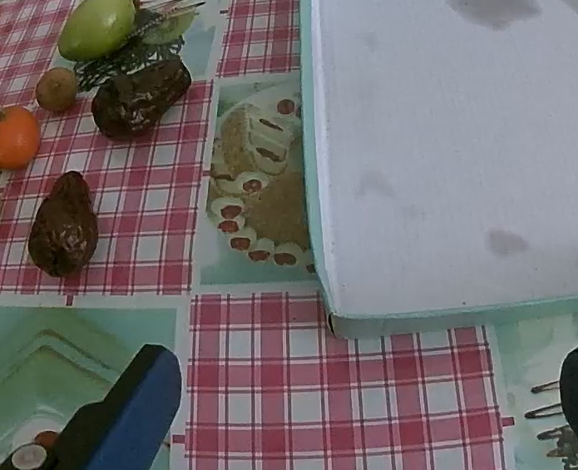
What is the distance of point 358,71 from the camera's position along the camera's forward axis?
260 millimetres

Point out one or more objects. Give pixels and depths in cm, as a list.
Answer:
- tray (316,140): 21.7 cm

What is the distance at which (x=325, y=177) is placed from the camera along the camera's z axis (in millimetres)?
231

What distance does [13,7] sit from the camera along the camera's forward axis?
34.6cm

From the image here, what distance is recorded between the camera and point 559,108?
0.236 meters

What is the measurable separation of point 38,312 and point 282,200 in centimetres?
13.0

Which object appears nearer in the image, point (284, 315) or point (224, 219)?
point (284, 315)

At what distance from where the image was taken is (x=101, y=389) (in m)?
0.203

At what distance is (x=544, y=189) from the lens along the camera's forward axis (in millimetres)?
217

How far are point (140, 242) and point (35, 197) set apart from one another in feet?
0.250

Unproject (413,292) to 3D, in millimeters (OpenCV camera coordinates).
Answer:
(51, 24, 205)

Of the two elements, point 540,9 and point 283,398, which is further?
point 540,9

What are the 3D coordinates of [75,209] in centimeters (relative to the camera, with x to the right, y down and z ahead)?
(-9.8, -1.1, 21.9)

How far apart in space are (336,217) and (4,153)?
18.2 cm

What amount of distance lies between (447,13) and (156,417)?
0.273m

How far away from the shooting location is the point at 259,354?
0.667 ft

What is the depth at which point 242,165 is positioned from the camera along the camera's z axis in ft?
0.812

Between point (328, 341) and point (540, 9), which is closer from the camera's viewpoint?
point (328, 341)
